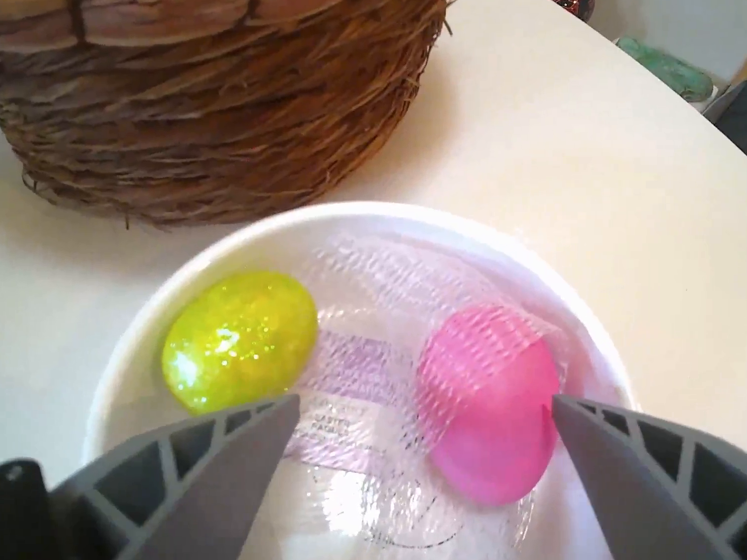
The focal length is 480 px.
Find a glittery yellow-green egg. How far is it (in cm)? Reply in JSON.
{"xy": [240, 361], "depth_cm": 11.8}
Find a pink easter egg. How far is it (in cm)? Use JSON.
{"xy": [488, 402], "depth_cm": 12.2}
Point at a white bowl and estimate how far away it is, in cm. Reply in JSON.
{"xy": [109, 402], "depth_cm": 10.7}
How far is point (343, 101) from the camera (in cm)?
16.4
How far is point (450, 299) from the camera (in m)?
0.158
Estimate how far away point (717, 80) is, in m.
1.218
